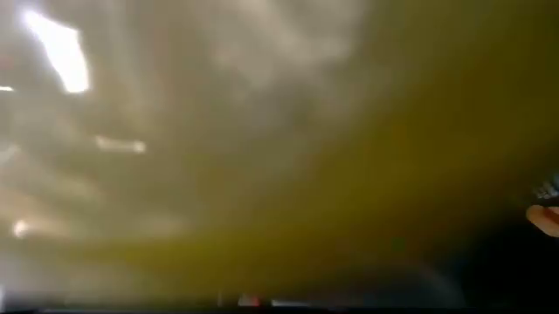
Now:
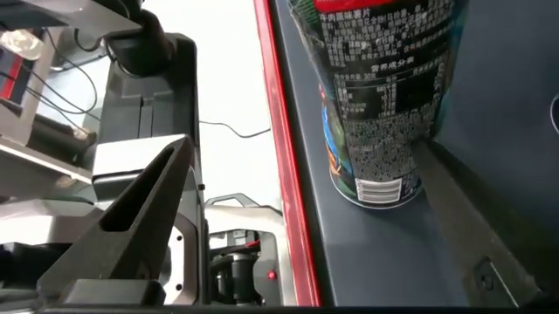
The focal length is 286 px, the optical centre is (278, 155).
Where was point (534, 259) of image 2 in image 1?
on the gripper
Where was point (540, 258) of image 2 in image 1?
on the gripper
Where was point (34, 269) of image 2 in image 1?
out of view
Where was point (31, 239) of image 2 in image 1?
out of view
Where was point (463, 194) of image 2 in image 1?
on the gripper
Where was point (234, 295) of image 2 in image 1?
out of view
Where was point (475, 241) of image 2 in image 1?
on the gripper
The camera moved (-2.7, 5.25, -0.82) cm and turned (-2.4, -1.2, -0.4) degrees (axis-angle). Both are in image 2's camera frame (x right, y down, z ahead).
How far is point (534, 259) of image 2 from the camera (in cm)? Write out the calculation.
Match in image 1: it moves with the camera, so can't triangulate
Depth by eye ≈ 6.7 cm
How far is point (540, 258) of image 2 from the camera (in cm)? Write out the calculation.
Match in image 1: it moves with the camera, so can't triangulate
Depth by eye ≈ 6.7 cm
